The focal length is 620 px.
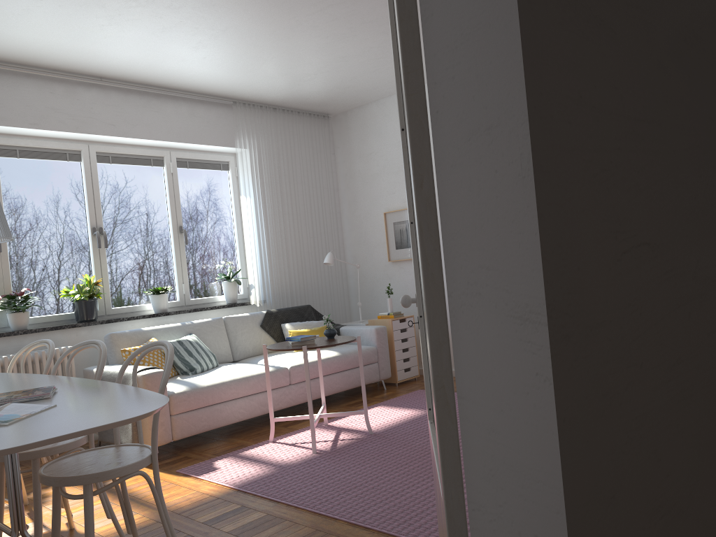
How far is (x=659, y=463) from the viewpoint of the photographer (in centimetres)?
69

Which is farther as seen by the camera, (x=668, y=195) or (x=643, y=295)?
(x=668, y=195)

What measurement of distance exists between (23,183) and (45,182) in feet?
0.56

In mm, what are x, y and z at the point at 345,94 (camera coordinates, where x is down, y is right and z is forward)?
(-1855, -123, 6208)

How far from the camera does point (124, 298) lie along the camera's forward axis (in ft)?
17.8

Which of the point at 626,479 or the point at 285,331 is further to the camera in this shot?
the point at 285,331

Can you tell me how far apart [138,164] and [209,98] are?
906mm

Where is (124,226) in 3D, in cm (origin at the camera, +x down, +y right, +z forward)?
(-46, -206, 546)

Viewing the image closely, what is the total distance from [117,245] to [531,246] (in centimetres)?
537

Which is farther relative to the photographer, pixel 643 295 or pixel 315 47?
pixel 315 47

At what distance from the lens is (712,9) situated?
99cm

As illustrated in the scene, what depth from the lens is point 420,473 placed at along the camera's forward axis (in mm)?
3336

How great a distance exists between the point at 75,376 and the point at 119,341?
15.5 inches

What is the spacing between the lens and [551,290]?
53cm

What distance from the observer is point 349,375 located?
5393 millimetres

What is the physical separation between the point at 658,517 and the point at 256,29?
14.3 ft

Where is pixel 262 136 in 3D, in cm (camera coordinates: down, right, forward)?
(-142, -95, 619)

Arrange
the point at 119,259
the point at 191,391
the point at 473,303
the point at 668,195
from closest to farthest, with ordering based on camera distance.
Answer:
the point at 473,303 → the point at 668,195 → the point at 191,391 → the point at 119,259

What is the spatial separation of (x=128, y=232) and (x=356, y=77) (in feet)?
8.20

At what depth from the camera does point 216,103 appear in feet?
19.5

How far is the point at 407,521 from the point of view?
2720 mm

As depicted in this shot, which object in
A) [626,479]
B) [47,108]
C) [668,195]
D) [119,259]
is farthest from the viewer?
[119,259]

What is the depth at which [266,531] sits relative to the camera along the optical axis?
2.79 meters
